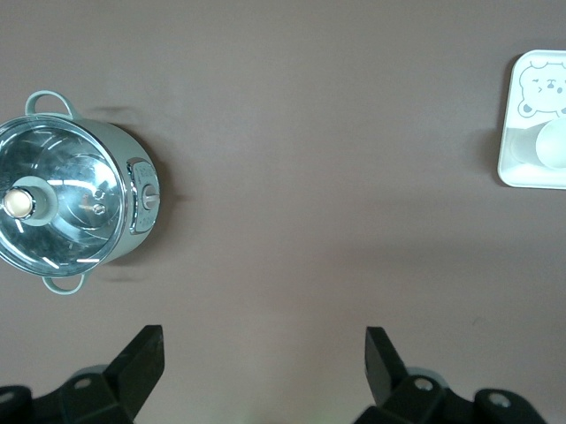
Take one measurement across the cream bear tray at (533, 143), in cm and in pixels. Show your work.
True size ≈ 22.0 cm
Edge pixels: (531, 51), (531, 186)
Apparent size = 186 − 51 = 135 px
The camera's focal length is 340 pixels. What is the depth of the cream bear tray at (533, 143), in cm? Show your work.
Depth = focal length × true size ÷ apparent size = 340 × 22.0 ÷ 135 = 55.4 cm
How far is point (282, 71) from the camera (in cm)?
58.3
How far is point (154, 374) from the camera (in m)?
0.14
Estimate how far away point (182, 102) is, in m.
0.60
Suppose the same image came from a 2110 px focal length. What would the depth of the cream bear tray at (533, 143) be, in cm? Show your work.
Depth = focal length × true size ÷ apparent size = 2110 × 22.0 ÷ 135 = 343.9 cm
